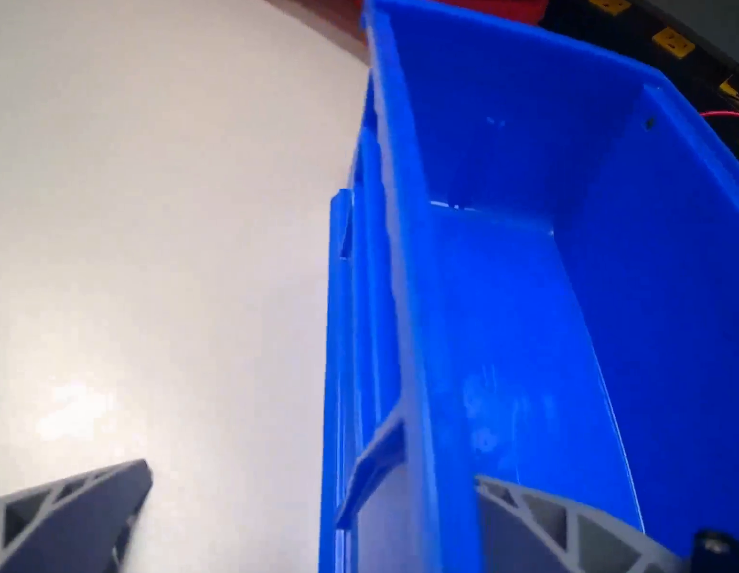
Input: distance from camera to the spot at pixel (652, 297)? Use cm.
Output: ~14.7 centimeters
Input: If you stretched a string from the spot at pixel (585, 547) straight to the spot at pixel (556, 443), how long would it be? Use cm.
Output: ~6.3 centimeters
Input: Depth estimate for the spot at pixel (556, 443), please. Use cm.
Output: ~13.6 centimeters
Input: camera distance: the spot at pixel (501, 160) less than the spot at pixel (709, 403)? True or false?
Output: False
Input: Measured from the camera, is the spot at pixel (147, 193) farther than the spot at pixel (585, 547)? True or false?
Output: True
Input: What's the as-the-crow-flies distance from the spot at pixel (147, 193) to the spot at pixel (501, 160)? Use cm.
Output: ~13.7 centimeters
